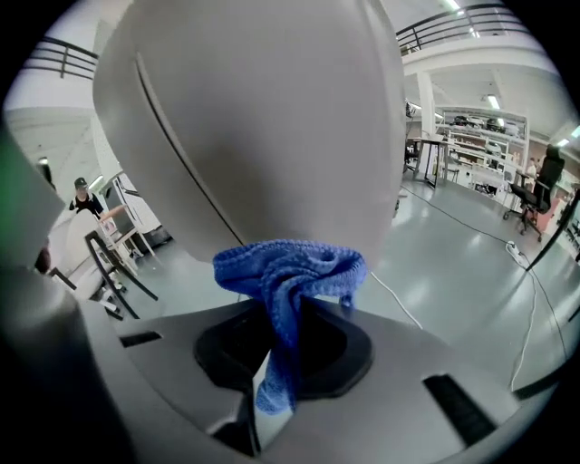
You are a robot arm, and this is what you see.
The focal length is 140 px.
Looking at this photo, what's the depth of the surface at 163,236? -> I'd estimate 1321 millimetres.
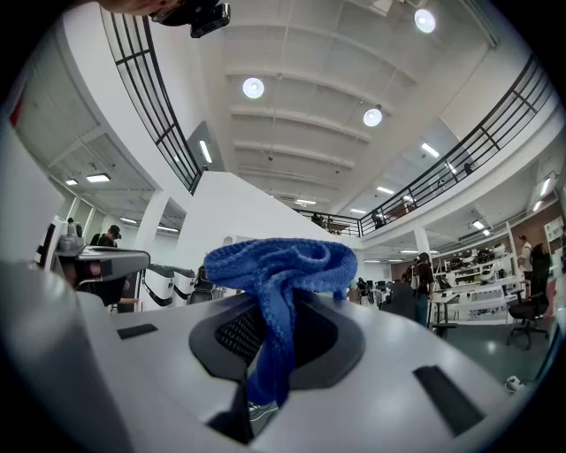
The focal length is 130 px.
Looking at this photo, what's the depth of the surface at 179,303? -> I'd estimate 1551 millimetres.
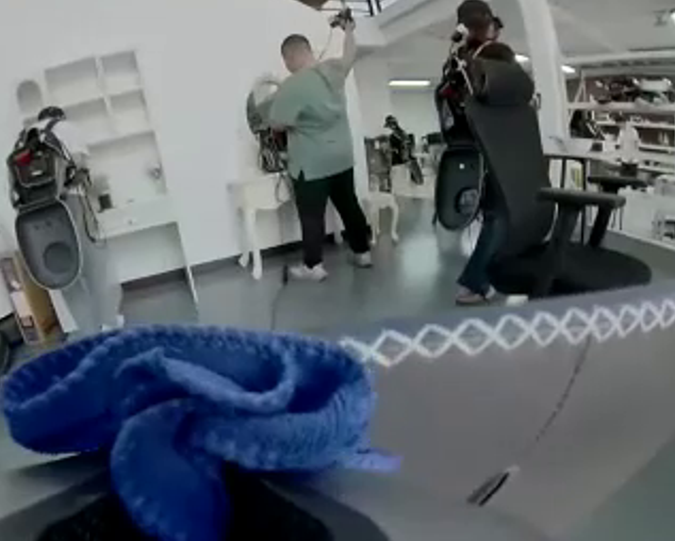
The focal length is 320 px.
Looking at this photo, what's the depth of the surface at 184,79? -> I'd estimate 2016 millimetres.
